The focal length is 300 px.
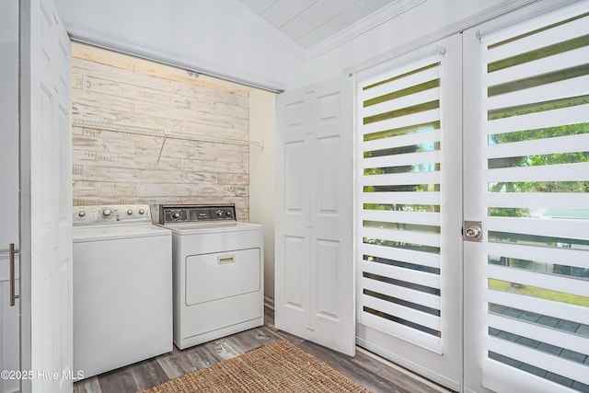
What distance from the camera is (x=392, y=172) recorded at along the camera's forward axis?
2174 millimetres

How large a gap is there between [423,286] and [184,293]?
5.81 ft

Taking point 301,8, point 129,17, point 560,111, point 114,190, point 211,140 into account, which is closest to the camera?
point 560,111

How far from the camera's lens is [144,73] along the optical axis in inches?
116

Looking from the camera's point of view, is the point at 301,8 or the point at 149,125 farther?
the point at 149,125

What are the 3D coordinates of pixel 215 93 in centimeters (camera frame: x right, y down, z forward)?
(-90, -117, 345)

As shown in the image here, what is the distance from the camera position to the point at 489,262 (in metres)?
1.72

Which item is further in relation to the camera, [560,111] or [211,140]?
[211,140]

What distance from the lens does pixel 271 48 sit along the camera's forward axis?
263cm

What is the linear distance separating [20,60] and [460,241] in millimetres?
2216

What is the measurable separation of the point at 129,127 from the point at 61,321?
1.85 metres

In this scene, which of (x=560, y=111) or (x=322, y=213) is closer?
(x=560, y=111)

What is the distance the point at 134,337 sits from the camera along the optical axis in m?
2.16

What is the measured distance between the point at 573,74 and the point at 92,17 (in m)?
2.59

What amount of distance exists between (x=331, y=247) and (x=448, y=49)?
155cm

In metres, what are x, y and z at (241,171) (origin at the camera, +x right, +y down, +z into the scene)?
(-0.64, -0.30, 3.69)

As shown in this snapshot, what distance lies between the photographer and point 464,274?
1.80m

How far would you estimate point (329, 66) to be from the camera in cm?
264

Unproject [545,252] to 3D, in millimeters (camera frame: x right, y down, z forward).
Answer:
(1236, 277, 1495)

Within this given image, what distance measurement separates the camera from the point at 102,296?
2.04 metres

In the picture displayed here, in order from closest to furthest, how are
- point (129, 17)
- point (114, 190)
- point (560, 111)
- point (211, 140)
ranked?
point (560, 111) < point (129, 17) < point (114, 190) < point (211, 140)

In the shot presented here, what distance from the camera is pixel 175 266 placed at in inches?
96.7

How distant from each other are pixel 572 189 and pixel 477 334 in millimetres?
925
